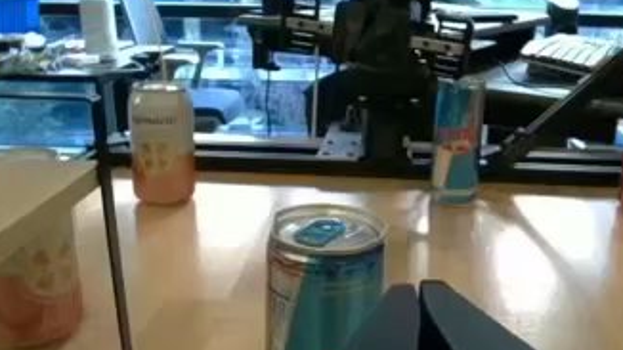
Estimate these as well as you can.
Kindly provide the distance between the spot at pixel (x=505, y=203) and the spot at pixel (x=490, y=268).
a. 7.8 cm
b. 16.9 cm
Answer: b
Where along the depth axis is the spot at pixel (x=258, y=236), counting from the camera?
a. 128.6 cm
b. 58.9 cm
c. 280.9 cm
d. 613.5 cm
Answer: b
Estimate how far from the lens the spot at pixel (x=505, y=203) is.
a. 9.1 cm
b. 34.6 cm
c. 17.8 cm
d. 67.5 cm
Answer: d
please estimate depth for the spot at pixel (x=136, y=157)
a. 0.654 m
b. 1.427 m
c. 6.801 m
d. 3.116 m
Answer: a
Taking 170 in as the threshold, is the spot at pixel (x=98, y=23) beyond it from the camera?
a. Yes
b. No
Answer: b
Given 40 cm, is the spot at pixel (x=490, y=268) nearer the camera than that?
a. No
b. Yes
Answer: a
